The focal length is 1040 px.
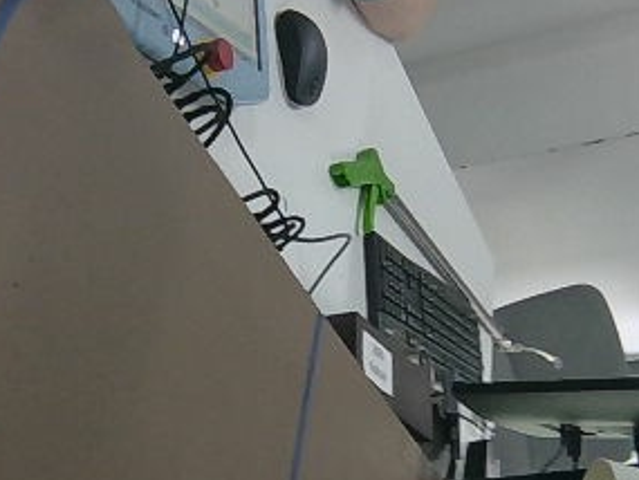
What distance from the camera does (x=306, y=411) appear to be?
2.762 feet

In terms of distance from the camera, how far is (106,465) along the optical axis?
0.59m

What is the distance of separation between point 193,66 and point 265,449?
1.118 feet

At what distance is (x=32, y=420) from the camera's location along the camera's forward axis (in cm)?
54.2

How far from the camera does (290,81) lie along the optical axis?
3.837 feet

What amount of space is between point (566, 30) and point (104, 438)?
2244 mm

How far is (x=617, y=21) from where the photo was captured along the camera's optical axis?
2572 millimetres

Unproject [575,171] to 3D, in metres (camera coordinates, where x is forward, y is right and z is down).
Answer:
(2.487, 0.606, -0.161)

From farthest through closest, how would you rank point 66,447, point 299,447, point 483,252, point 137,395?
point 483,252
point 299,447
point 137,395
point 66,447

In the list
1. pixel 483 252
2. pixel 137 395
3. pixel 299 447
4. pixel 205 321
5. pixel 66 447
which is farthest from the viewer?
pixel 483 252

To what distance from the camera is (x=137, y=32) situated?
84.4cm

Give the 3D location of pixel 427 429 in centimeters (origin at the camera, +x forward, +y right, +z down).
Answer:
(120.5, 12.6, 22.2)

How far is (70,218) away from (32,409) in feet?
0.38

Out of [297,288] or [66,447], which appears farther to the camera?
[297,288]

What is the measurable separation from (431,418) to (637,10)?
158.7cm

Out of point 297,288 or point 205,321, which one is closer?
point 205,321

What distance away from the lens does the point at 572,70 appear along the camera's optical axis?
8.371 feet

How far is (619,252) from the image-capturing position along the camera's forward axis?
2699 mm

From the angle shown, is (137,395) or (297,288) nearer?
(137,395)

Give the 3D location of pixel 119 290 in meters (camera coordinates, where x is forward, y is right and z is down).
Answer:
(0.635, -0.121, 0.031)

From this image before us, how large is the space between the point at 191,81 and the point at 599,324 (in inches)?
61.67

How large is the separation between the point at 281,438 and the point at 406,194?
755mm

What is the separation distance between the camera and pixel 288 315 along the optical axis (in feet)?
2.76
